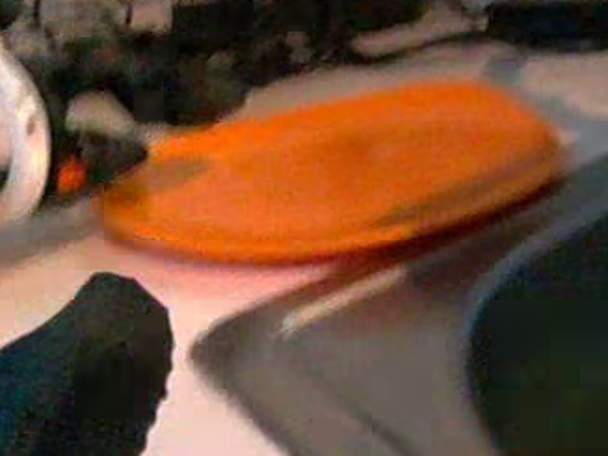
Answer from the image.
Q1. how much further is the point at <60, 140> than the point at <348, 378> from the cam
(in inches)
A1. 2.8 inches

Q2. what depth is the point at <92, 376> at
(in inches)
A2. 3.1 inches

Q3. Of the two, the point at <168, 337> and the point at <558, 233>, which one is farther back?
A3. the point at <558, 233>

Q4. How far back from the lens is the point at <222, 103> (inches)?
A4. 14.2 inches

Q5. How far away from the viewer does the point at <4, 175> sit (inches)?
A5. 11.7 inches

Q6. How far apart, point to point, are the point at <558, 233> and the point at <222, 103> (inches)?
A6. 6.6 inches

